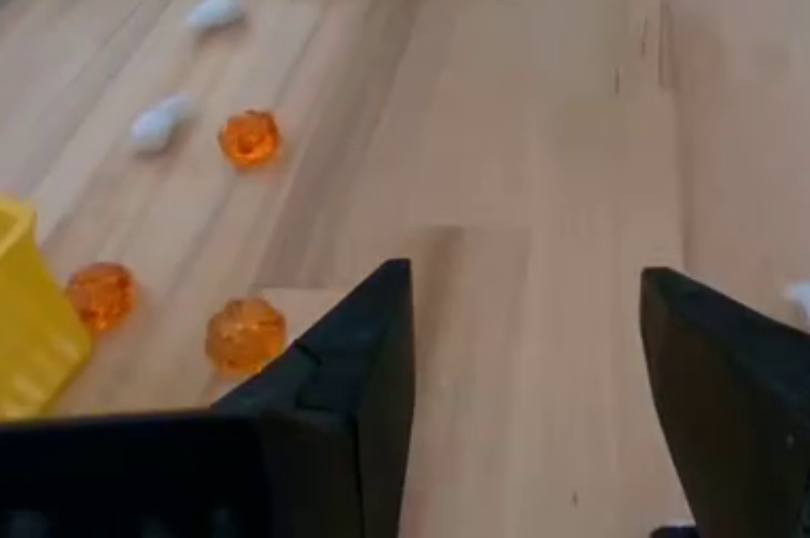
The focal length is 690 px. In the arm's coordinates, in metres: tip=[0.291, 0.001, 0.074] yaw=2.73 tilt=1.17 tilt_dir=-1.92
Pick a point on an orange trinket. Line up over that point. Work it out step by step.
Orange trinket: at (247, 333)
Going straight down, the gripper lands at: (595, 506)
Offset right in the picture: about -0.096 m
Offset up in the picture: about 0.050 m
Picture right, in the arm's axes = (cos(yaw), sin(yaw)) = (cos(2.73), sin(2.73)) = (-0.916, 0.400)
Picture up, in the arm's axes = (-sin(yaw), cos(yaw)) = (-0.400, -0.916)
Move = offset right * picture right + offset up * picture up = -0.096 * (-0.916, 0.400) + 0.050 * (-0.400, -0.916) = (0.068, -0.084) m
Target = tip + move = (0.291, 0.001) + (0.068, -0.084) = (0.359, -0.083) m
Distance to move = sqrt(0.068^2 + (-0.084)^2) = 0.108 m
Already lined up (within 0.02 m)? 0.108 >= 0.02, so no
